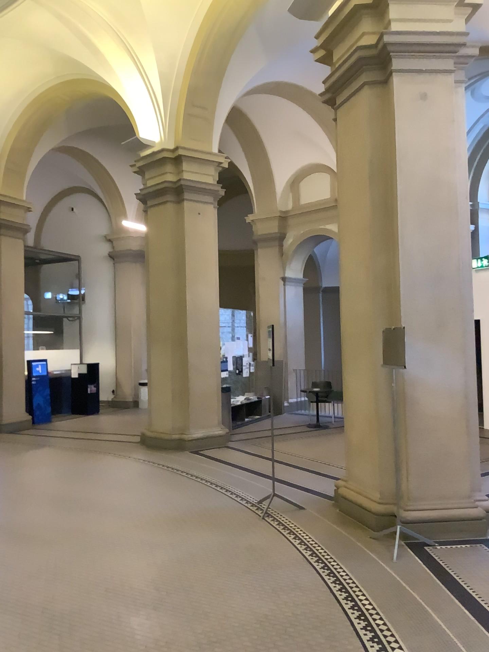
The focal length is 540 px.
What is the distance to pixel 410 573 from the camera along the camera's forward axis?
12.2ft

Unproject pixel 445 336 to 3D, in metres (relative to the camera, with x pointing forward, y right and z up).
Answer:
(4.62, 1.72, -0.15)

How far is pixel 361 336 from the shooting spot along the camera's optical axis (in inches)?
194

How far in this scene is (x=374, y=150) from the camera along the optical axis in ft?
15.9

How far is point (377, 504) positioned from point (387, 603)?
1.46 metres

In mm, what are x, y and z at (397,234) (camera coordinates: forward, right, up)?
(4617, 1310, 720)

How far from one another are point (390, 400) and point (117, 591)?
2589 millimetres

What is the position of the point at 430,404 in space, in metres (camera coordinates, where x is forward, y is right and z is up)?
(4.59, 1.58, -0.73)

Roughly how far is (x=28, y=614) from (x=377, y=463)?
296 centimetres

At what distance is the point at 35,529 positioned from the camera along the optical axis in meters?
4.71

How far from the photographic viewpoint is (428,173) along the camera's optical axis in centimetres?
468

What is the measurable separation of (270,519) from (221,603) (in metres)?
1.58

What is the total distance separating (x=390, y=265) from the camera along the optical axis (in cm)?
470

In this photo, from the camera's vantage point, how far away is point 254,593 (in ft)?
11.4

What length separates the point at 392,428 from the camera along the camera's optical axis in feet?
15.2

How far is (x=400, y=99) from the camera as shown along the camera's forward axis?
4.70 m
